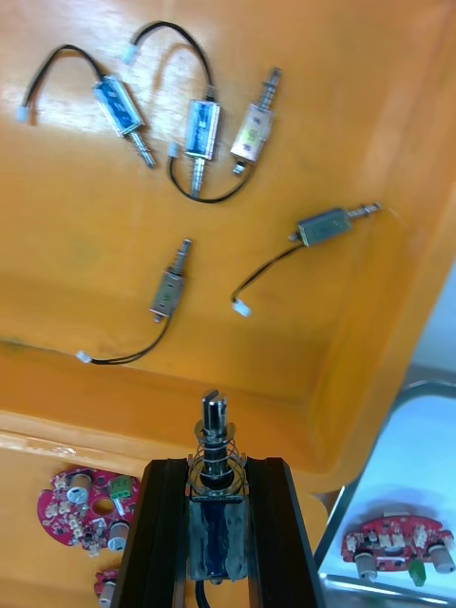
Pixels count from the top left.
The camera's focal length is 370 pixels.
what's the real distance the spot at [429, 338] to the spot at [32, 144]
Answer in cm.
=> 29.6
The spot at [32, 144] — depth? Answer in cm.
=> 22.8
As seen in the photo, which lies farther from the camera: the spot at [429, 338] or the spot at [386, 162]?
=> spot at [429, 338]
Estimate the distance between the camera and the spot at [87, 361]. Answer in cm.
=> 25.3
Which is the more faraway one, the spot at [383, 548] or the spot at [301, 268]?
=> spot at [383, 548]
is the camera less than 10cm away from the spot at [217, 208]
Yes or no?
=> No
